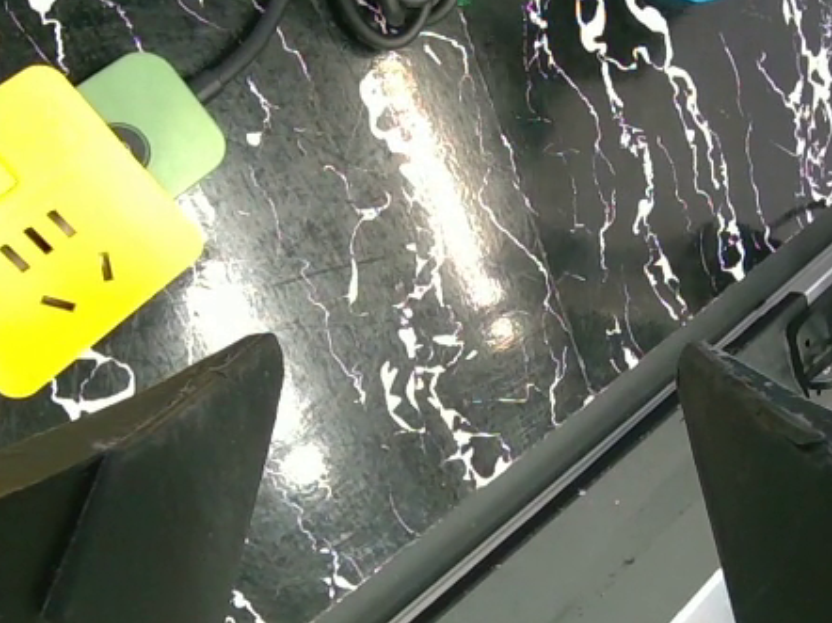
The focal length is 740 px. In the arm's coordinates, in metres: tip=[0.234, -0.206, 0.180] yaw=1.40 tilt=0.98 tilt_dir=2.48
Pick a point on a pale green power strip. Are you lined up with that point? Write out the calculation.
Pale green power strip: pixel (159, 123)
Where the gripper would land if lowered straight down: (234, 292)
Gap right in the picture ≈ -0.034 m
Gap up in the picture ≈ 0.059 m
Picture right, in the arm's axes = (cos(yaw), sin(yaw)) = (cos(1.40), sin(1.40)) = (0.170, 0.985)
Picture up, in the arm's axes = (-sin(yaw), cos(yaw)) = (-0.985, 0.170)
Move = gap right × picture right + gap up × picture up = -0.034 × (0.170, 0.985) + 0.059 × (-0.985, 0.170) = (-0.064, -0.023) m
Goal = tip + move = (0.234, -0.206) + (-0.064, -0.023) = (0.170, -0.229) m
Length of the move = √((-0.064)² + (-0.023)²) = 0.068 m
Lined up (within 0.02 m)? 0.068 ≥ 0.02, so no
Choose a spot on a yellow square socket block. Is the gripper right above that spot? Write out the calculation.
Yellow square socket block: pixel (27, 245)
Where the gripper would land if lowered straight down: (234, 292)
Gap right in the picture ≈ -0.075 m
Gap up in the picture ≈ 0.021 m
Picture right, in the arm's axes = (cos(yaw), sin(yaw)) = (cos(1.40), sin(1.40)) = (0.170, 0.985)
Picture up, in the arm's axes = (-sin(yaw), cos(yaw)) = (-0.985, 0.170)
Move = gap right × picture right + gap up × picture up = -0.075 × (0.170, 0.985) + 0.021 × (-0.985, 0.170) = (-0.033, -0.070) m
Goal = tip + move = (0.234, -0.206) + (-0.033, -0.070) = (0.201, -0.276) m
Length of the move = √((-0.033)² + (-0.070)²) = 0.077 m
Lined up (within 0.02 m)? 0.077 ≥ 0.02, so no
